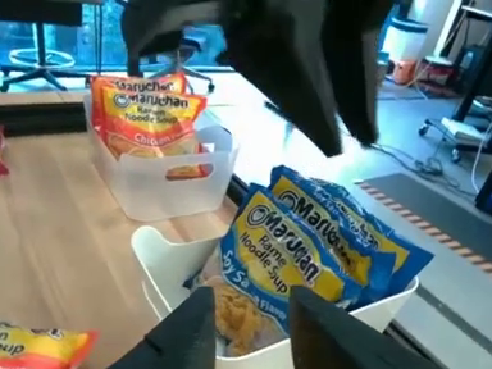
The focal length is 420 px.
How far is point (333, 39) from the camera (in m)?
0.22
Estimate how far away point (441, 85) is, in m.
4.99
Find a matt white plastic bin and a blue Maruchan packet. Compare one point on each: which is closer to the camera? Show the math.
Matt white plastic bin: at (154, 199), depth ~ 45.4 cm
Blue Maruchan packet: at (368, 263), depth ~ 27.6 cm
Compare the depths: 27.6 < 45.4
Closer to the camera: blue Maruchan packet
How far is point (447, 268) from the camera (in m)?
1.97
